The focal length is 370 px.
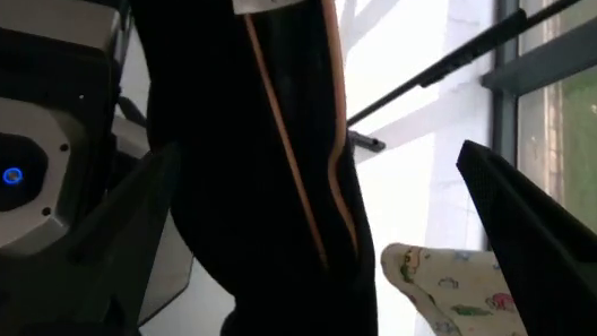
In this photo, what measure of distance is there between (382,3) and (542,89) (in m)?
0.825

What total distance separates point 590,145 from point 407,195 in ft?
2.299

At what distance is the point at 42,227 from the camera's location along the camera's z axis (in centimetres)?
34.3

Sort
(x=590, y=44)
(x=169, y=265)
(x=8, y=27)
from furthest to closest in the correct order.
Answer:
(x=590, y=44)
(x=169, y=265)
(x=8, y=27)

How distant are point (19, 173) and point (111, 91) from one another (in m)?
0.124

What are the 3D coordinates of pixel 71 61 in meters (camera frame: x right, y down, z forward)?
(-0.239, -0.112, 0.375)

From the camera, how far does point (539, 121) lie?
1624 mm

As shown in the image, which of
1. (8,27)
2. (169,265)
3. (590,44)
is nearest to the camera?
(8,27)

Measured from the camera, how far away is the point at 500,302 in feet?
1.574

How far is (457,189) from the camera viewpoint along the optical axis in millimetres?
1651

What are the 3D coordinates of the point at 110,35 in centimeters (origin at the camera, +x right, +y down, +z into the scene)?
(-20.2, -14.3, 38.4)

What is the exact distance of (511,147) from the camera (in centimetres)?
170.9

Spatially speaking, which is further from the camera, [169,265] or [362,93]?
[362,93]

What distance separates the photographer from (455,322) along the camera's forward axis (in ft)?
1.830

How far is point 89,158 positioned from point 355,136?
1210 mm

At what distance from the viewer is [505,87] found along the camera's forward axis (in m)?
1.712

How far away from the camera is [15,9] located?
36.2 cm

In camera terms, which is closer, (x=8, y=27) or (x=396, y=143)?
(x=8, y=27)

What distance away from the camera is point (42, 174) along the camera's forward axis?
1.176 feet

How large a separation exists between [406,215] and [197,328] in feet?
2.985

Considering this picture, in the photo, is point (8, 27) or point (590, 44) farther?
point (590, 44)

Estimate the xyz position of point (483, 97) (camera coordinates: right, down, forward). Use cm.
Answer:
(92.8, -35.4, 183.5)

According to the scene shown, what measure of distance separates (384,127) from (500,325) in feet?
3.726
